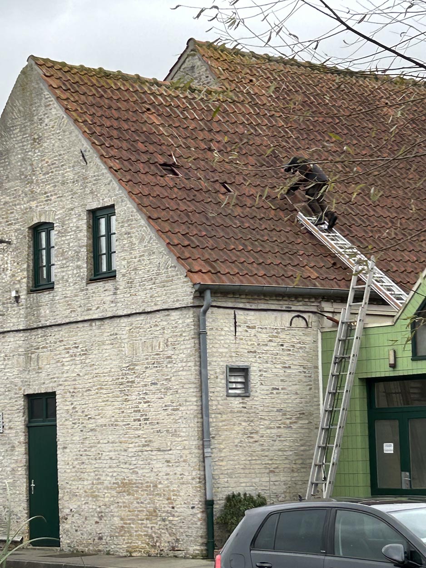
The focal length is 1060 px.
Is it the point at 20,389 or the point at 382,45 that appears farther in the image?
the point at 20,389

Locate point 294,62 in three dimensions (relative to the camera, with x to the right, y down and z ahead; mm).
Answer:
(726, -1962, 9414)

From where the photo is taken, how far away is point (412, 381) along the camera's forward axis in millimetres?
17953

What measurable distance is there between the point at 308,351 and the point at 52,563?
570 centimetres

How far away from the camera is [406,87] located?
9.69 meters

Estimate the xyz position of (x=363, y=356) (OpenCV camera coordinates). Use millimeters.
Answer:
(2602, 1260, 18359)

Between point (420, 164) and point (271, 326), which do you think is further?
point (420, 164)

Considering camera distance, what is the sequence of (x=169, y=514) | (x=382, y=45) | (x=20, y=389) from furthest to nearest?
(x=20, y=389), (x=169, y=514), (x=382, y=45)

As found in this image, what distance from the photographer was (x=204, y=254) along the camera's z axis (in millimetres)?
18266

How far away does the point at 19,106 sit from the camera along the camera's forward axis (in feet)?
70.8

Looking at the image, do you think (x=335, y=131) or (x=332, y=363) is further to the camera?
(x=335, y=131)

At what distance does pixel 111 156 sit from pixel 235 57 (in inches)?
373

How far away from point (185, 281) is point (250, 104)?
663 centimetres

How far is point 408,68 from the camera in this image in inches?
358

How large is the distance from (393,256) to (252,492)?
563cm

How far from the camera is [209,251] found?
60.4 feet

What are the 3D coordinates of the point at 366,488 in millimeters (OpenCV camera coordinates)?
(2631, 3512, 18234)

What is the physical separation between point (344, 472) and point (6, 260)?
26.6 feet

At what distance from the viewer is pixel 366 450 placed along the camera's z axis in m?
18.4

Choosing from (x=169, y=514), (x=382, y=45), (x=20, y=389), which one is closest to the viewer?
(x=382, y=45)

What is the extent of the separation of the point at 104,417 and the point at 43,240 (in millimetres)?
4150

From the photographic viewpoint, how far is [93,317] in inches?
770

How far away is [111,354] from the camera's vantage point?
19109 millimetres
